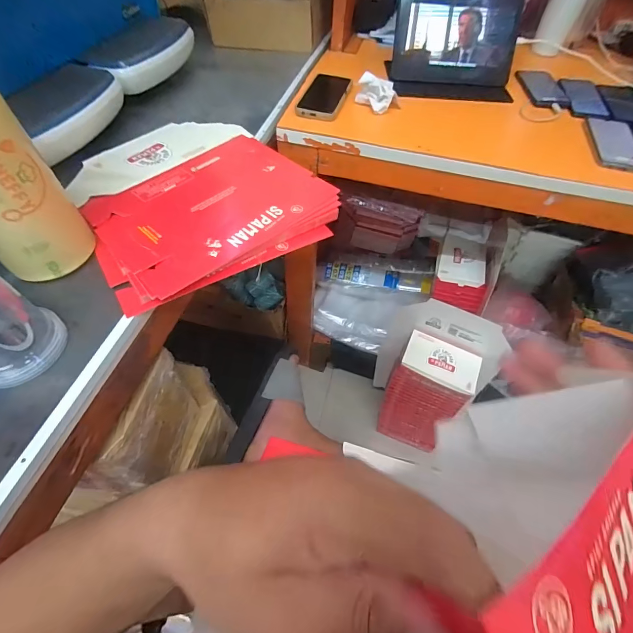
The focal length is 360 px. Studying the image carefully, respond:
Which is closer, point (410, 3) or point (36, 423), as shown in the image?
point (36, 423)

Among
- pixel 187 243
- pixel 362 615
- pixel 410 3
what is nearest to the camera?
pixel 362 615

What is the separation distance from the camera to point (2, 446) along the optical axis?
1.064ft

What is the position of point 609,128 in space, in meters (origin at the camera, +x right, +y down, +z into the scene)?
(0.562, -0.360, 0.699)

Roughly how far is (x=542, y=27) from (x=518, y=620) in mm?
1233

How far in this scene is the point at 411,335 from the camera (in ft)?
2.927

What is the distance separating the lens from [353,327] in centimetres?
119.8

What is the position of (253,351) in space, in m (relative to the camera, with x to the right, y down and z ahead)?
(-0.192, 0.107, 1.109)

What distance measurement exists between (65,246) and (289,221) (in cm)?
27.3

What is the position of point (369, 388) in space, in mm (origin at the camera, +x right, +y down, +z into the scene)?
(174, 235, 1196)

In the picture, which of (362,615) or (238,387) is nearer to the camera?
(362,615)

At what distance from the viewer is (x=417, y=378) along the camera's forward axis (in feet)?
2.806

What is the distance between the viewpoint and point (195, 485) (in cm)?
16.1

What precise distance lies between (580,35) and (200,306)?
1200 millimetres

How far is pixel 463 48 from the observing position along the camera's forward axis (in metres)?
0.763

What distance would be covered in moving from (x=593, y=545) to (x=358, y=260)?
1172 mm

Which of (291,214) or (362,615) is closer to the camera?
(362,615)

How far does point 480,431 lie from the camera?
28.3 centimetres

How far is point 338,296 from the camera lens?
3.940ft

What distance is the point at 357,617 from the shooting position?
4.86 inches

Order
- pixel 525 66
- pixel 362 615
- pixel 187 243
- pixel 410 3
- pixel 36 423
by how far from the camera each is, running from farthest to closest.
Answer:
pixel 525 66 > pixel 410 3 > pixel 187 243 > pixel 36 423 > pixel 362 615

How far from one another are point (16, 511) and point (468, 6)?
1.061m

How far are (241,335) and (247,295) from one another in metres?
0.126
